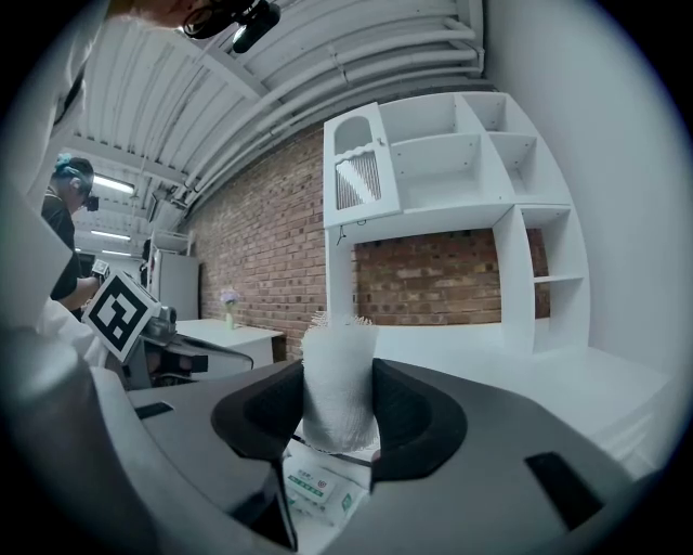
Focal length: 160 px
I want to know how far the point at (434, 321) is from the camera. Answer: 72.4 cm
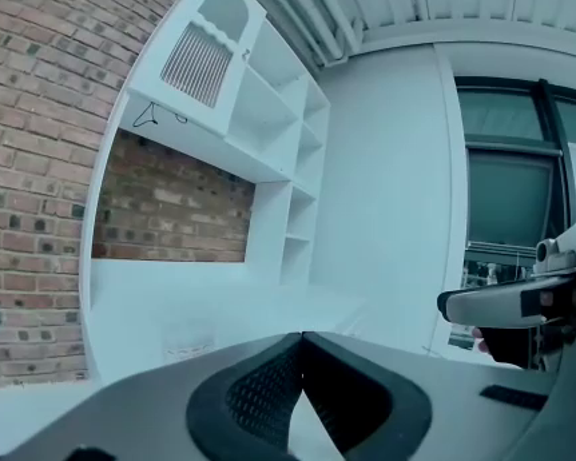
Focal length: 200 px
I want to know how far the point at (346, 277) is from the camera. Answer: 128.8 cm
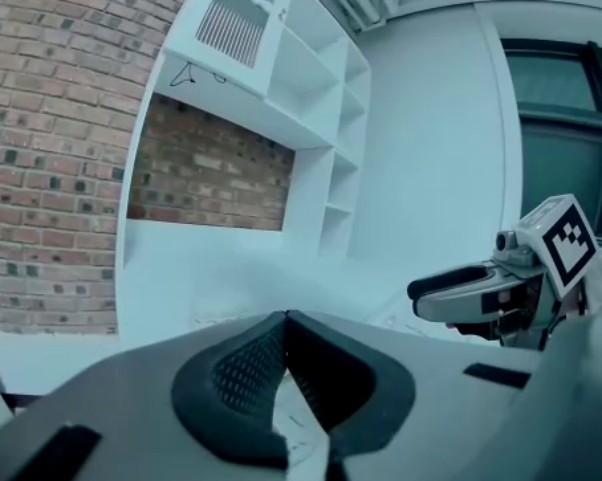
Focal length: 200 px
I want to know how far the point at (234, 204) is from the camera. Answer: 85.4 cm
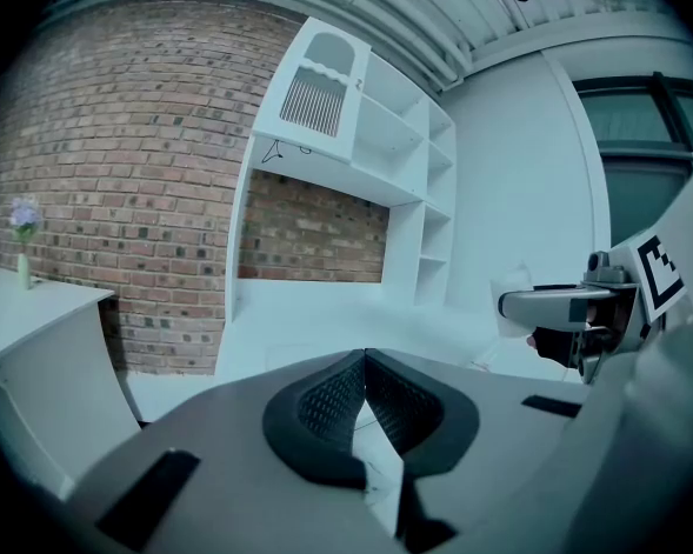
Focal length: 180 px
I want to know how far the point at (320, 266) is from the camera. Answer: 85.9 cm
